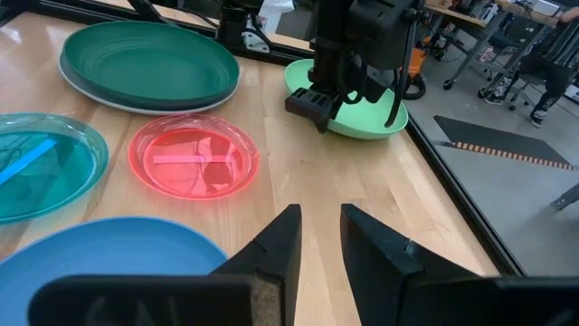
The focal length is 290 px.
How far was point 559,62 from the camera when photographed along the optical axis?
3020mm

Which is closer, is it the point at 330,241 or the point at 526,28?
the point at 330,241

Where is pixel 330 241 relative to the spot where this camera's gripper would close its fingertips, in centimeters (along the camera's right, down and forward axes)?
(3.5, 7.0, 23.0)

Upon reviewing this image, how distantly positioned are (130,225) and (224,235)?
89 millimetres

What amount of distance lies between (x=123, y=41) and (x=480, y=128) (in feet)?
10.118

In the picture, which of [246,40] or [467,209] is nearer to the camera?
[467,209]

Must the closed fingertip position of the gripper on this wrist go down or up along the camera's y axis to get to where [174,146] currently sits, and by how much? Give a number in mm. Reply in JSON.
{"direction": "up", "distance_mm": 41}

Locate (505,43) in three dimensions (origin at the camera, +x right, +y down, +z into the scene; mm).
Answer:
(2468, -1383, 3348)

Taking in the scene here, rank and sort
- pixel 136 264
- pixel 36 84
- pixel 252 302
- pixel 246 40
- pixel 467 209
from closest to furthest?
pixel 252 302 → pixel 136 264 → pixel 36 84 → pixel 467 209 → pixel 246 40

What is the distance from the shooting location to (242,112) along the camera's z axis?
47.2 cm

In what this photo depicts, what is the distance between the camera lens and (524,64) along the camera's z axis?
319.4 cm

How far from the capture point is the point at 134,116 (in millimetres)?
393

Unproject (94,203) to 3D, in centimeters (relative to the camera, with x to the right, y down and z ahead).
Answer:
(-19.4, 3.9, 28.8)

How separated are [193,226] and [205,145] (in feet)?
0.416

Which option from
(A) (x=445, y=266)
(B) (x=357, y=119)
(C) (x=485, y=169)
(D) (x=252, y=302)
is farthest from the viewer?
(C) (x=485, y=169)

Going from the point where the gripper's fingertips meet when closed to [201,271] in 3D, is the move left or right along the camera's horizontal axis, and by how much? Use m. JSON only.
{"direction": "left", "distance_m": 0.088}

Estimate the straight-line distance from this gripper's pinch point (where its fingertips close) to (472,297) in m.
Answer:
0.071

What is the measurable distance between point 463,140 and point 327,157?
8.100ft

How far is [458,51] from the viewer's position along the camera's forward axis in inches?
146.92

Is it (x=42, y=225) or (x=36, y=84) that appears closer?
(x=42, y=225)

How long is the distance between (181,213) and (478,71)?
14.707ft

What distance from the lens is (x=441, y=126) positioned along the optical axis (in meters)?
2.549

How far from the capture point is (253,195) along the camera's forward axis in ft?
1.165

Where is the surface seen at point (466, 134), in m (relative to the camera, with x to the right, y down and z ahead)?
(1.548, -0.262, 2.575)

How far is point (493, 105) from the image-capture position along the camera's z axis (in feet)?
10.874

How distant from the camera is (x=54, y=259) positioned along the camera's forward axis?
0.226 m

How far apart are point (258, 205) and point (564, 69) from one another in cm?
405.1
